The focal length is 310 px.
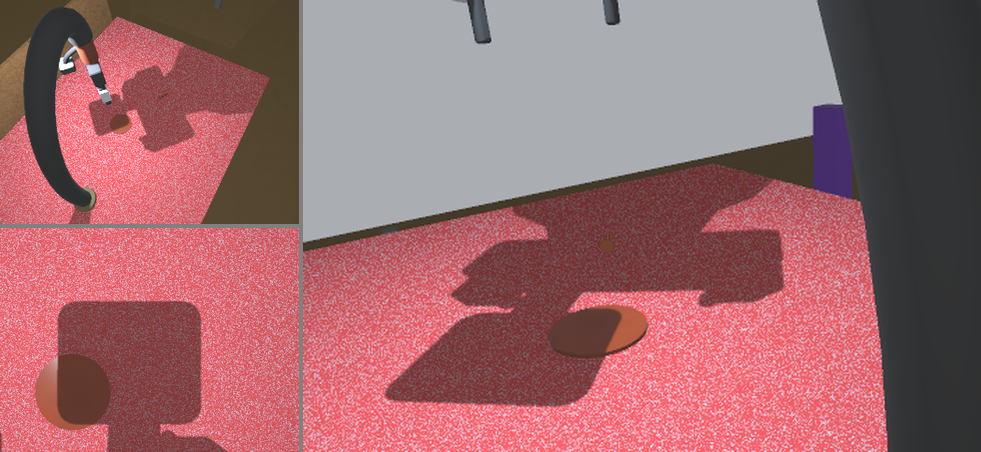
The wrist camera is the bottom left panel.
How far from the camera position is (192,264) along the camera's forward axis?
45.0cm

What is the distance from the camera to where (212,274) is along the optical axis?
1.494 feet

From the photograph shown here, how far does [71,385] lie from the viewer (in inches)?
16.17

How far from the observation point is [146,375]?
43.5 cm

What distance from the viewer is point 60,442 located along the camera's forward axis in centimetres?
41.1
